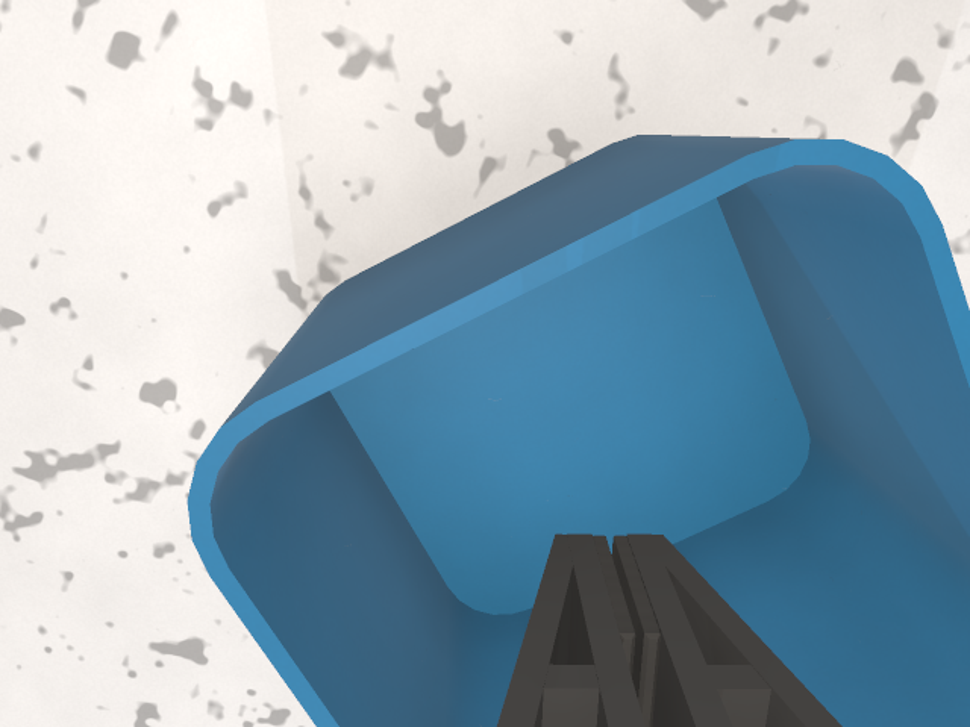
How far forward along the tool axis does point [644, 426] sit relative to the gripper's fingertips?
about 8.7 cm

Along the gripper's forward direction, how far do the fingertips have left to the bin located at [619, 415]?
about 8.7 cm

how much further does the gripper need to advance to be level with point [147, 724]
about 8.4 cm

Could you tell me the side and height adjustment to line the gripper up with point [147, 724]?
left by 11.3 cm; down by 10.3 cm

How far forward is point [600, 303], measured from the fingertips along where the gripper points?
about 8.7 cm

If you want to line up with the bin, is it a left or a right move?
right

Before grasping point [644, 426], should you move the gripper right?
yep

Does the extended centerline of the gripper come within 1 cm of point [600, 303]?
nope

